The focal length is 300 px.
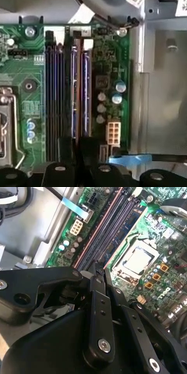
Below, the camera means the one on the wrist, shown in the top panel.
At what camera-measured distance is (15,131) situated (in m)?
0.244

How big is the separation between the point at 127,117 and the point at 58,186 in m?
0.159

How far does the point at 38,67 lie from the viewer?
0.780 ft

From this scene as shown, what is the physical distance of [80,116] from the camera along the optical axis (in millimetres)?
250

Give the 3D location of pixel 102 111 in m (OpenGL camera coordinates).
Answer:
(0.006, -0.014, -0.240)

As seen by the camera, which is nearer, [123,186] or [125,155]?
[123,186]

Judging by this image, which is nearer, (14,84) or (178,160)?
(14,84)

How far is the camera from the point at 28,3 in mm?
234

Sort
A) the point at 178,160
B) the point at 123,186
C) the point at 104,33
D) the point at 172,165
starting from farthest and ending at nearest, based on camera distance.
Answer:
the point at 172,165, the point at 178,160, the point at 104,33, the point at 123,186

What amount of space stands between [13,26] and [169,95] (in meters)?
0.146

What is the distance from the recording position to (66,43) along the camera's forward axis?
0.232 metres

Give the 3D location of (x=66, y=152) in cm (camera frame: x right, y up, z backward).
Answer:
(-1.3, -2.8, -14.5)

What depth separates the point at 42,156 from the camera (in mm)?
254

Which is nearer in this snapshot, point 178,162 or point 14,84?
point 14,84

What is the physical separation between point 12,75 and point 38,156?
0.236 ft

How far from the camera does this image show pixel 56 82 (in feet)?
0.778

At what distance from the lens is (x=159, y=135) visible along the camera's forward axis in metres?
0.281

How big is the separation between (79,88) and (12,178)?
0.410 feet

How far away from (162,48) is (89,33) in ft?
0.218

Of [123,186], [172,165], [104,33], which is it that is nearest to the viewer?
[123,186]

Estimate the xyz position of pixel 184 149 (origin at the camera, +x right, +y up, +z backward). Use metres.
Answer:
(0.080, -0.050, -0.286)

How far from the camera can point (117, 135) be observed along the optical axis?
0.813 feet
